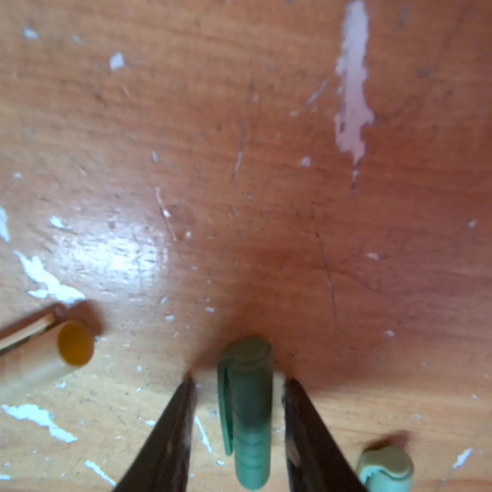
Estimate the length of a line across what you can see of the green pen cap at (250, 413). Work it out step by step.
Real span ≈ 1.8 cm
Edge pixels: (219, 413), (272, 413)
Span in the image = 272 - 219 = 53 px
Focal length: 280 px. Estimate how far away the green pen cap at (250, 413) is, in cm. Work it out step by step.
Depth = focal length * real span / span in the image = 280 * 1.8 / 53 = 9.5 cm
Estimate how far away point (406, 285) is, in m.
0.079
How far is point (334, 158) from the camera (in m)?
0.065
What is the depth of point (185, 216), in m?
0.071
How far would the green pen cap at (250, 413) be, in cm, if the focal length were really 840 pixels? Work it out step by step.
Depth = focal length * real span / span in the image = 840 * 1.8 / 53 = 28.5 cm
